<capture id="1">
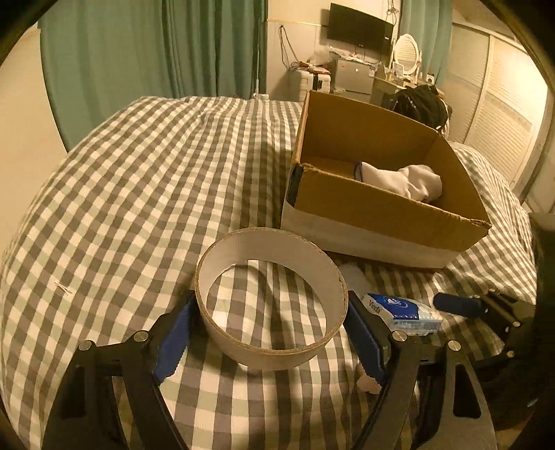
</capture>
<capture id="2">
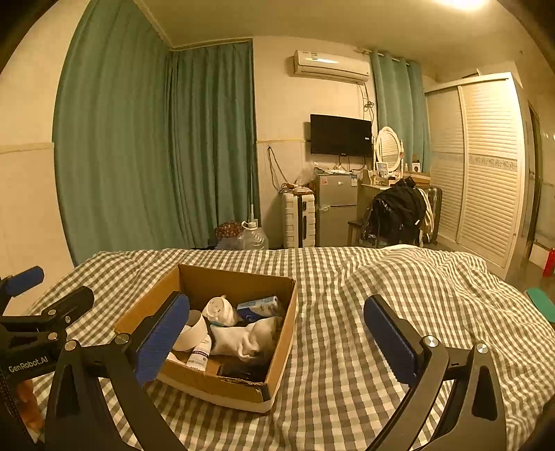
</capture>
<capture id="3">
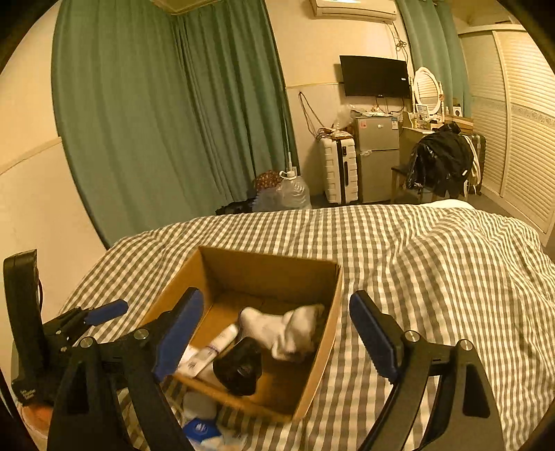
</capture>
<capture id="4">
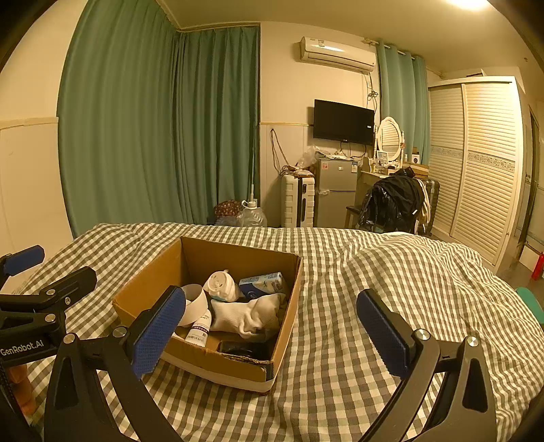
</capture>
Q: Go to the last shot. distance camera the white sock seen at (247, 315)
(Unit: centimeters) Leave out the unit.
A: 26.6
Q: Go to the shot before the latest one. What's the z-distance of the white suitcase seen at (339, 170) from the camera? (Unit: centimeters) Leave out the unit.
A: 162.1
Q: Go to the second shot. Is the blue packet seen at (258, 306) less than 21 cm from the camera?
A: no
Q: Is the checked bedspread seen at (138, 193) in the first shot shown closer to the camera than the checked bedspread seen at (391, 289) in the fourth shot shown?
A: yes
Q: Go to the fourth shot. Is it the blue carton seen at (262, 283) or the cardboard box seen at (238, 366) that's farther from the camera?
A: blue carton
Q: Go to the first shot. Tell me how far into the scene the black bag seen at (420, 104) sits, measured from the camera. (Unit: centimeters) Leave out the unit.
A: 85.0
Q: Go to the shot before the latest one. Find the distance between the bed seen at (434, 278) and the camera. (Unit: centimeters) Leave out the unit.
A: 22.9
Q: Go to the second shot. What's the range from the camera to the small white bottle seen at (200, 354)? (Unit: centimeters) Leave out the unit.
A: 24.9
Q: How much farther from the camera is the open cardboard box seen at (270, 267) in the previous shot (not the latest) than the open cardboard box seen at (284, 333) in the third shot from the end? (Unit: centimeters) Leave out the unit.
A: 4.2
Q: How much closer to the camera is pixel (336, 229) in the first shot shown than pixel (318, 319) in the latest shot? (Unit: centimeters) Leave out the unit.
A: 12.0
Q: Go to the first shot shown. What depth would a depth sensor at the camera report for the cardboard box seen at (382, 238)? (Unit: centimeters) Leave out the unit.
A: 16.1
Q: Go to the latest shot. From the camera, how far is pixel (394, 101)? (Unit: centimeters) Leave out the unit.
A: 178.9
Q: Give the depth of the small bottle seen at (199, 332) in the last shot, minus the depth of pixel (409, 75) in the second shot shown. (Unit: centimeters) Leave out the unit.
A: -150.6
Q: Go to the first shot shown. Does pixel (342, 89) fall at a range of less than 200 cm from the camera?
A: yes
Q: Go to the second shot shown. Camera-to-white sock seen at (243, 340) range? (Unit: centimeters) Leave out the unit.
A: 26.8
